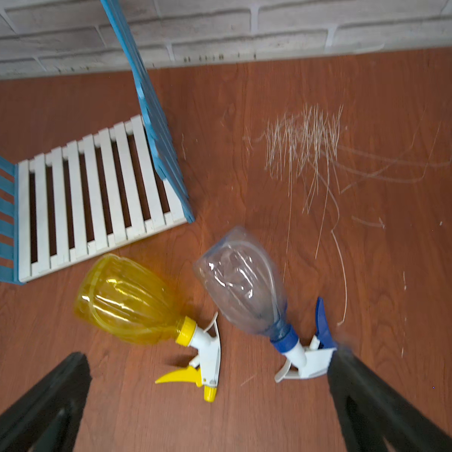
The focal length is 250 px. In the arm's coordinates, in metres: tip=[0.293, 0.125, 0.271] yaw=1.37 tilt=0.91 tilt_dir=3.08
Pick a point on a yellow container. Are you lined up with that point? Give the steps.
Yellow container: pixel (133, 302)
Spot straight below the gripper: (247, 352)
Offset right in the image ≈ -0.130 m
Offset up in the image ≈ 0.050 m
Image right, in the arm's axes = (cos(yaw), sin(yaw)) = (cos(1.37), sin(1.37)) = (0.199, 0.980)
Image up, in the arm's axes = (-sin(yaw), cos(yaw)) = (-0.980, 0.199)
Move = offset right · image right + offset up · image up = -0.130 · (0.199, 0.980) + 0.050 · (-0.980, 0.199) = (-0.075, -0.117) m
Goal = tip + move = (0.293, 0.125) + (-0.075, -0.117) = (0.218, 0.008) m
Length of the move = √((-0.075)² + (-0.117)²) = 0.139 m
Lined up (within 0.02 m)? 0.139 ≥ 0.02, so no
